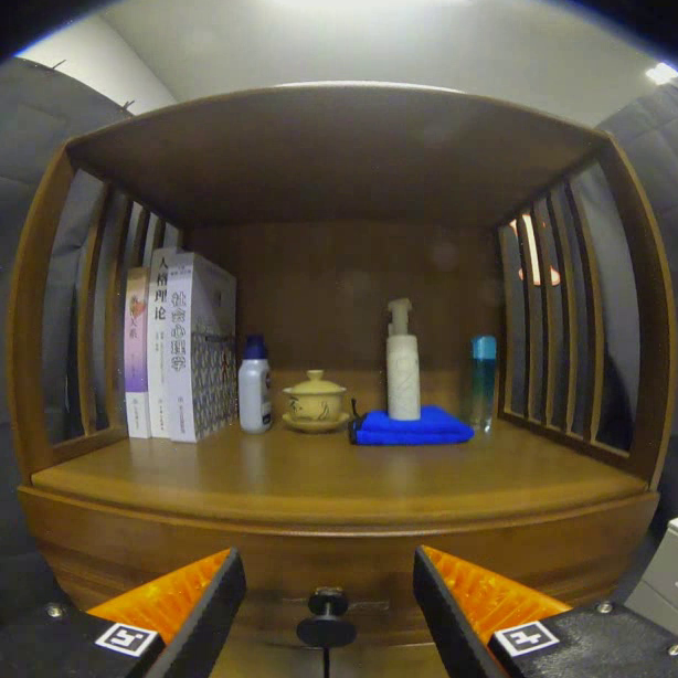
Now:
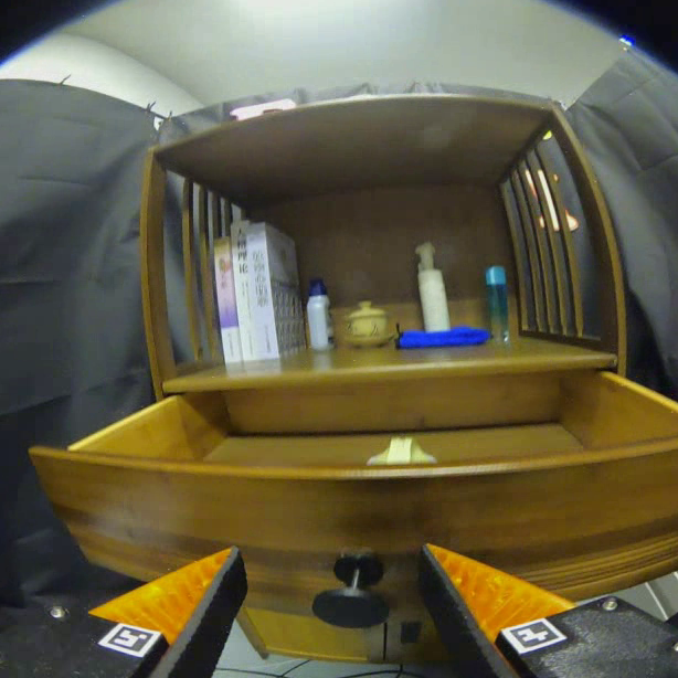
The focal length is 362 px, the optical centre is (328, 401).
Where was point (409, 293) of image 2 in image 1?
[372, 360]
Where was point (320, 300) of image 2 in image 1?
[257, 366]
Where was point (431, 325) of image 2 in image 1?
[397, 408]
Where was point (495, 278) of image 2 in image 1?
[484, 351]
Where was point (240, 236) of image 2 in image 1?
[161, 269]
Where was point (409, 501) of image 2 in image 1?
moved
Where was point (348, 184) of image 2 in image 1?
[314, 212]
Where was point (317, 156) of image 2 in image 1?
[281, 167]
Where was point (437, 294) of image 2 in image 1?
[409, 367]
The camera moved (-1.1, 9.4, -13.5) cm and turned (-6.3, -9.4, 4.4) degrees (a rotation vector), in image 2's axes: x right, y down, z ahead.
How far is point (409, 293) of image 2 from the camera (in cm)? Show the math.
Same point in image 1: (372, 360)
Lens distortion: too large to triangulate
Depth ≈ 65.5 cm
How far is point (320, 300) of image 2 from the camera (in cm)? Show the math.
Same point in image 1: (257, 366)
Lens distortion: too large to triangulate
Depth ≈ 57.4 cm
